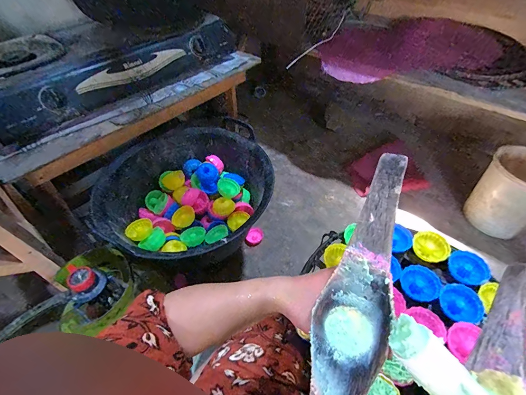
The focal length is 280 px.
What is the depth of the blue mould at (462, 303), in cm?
46.6
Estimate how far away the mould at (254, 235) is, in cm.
100.0
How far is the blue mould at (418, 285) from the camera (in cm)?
49.0
